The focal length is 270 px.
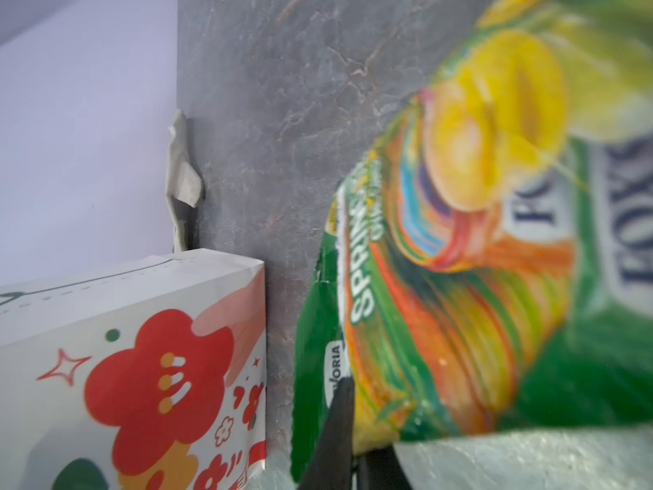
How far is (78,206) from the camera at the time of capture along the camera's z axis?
557 millimetres

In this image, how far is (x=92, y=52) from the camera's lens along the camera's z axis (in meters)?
0.517

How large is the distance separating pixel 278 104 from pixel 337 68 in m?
0.082

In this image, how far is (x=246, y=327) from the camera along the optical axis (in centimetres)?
24.9

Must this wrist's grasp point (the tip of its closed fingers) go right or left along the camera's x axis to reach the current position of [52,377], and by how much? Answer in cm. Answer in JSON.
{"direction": "left", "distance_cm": 14.2}

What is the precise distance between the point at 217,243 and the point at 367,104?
0.297 m

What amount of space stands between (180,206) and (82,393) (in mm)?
344

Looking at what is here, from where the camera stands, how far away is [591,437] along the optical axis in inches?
3.51

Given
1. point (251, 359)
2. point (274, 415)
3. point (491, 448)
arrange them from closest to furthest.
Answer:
point (491, 448), point (251, 359), point (274, 415)

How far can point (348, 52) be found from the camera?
0.573 ft

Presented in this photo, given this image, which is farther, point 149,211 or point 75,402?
point 149,211

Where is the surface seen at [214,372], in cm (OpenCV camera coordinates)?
(-8.3, 9.0, 22.0)

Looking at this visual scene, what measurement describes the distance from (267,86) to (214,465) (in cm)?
30.5

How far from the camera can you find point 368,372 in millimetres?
87

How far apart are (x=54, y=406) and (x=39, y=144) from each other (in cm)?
55.5

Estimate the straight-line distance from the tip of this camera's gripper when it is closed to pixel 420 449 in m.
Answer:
0.086

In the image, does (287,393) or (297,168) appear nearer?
(297,168)

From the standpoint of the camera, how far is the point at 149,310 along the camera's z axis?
18.9 cm

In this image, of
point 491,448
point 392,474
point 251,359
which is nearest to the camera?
point 392,474

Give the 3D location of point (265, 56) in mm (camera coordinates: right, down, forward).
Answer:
(-58, -169, 265)

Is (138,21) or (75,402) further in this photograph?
(138,21)

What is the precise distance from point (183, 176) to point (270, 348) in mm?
310

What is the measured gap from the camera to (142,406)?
0.180m

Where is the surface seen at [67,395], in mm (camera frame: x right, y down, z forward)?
(-128, 70, 154)

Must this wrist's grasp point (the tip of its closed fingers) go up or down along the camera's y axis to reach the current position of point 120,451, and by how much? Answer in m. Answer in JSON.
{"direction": "down", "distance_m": 0.060}

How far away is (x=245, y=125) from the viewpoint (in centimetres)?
30.8

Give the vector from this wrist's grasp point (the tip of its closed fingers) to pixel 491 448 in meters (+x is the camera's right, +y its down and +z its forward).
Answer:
(0.064, 0.036, 0.021)
